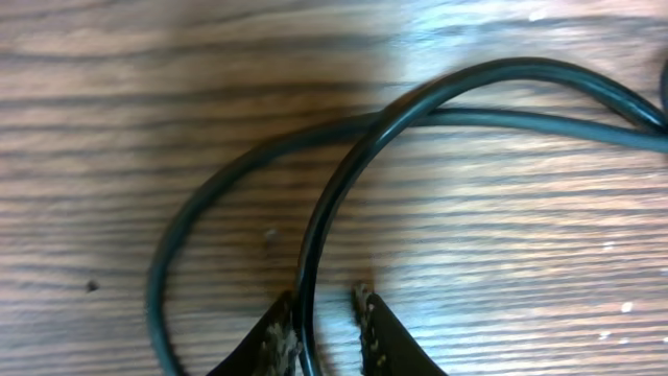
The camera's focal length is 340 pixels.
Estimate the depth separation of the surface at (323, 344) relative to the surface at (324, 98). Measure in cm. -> About 2.1 centimetres.
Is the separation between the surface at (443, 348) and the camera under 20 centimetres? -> Yes.
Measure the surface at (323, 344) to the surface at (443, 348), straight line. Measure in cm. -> About 3.6 centimetres.
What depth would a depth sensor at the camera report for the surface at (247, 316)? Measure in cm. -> About 9.6 centimetres.
